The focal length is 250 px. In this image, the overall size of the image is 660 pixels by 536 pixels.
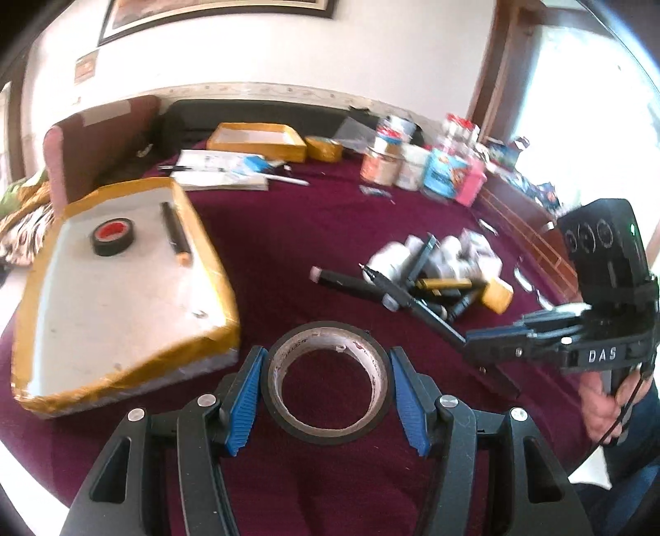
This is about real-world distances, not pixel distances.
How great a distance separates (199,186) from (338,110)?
4.660ft

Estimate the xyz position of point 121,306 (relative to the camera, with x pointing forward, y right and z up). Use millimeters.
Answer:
(172, -184, -19)

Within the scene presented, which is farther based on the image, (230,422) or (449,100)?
(449,100)

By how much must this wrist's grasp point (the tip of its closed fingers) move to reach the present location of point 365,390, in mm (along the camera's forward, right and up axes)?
(46, 30, -45)

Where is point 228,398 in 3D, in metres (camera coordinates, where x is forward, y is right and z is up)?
(0.076, -0.033, -0.039)

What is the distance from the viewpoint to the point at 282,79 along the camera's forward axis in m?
1.268

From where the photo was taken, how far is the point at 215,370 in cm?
16.2

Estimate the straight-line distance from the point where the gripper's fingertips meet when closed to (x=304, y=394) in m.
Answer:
0.057

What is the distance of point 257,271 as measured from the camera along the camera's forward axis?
0.824 feet

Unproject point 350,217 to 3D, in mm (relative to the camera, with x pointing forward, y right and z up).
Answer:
(387, 39, 106)

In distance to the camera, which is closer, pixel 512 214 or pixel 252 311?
pixel 252 311

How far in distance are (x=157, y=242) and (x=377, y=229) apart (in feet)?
1.006

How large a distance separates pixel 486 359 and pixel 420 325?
4.24 inches

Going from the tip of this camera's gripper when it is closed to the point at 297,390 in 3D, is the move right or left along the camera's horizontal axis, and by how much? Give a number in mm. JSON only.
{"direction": "left", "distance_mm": 20}

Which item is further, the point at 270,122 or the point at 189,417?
the point at 270,122

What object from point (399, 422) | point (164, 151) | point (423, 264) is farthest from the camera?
point (164, 151)

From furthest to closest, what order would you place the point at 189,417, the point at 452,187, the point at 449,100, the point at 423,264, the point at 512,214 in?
the point at 449,100, the point at 512,214, the point at 452,187, the point at 423,264, the point at 189,417

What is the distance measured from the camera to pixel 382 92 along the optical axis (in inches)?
53.93

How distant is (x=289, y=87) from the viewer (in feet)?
4.313

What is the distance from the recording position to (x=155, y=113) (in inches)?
45.26

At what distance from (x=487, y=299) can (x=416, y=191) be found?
39.5 centimetres

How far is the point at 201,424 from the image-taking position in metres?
0.061

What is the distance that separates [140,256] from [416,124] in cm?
187.9

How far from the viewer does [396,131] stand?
471 mm

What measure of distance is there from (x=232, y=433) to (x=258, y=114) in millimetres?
1684

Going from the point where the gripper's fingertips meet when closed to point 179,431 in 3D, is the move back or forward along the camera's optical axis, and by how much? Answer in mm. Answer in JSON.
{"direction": "back", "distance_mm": 75}

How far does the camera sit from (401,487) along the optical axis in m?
0.121
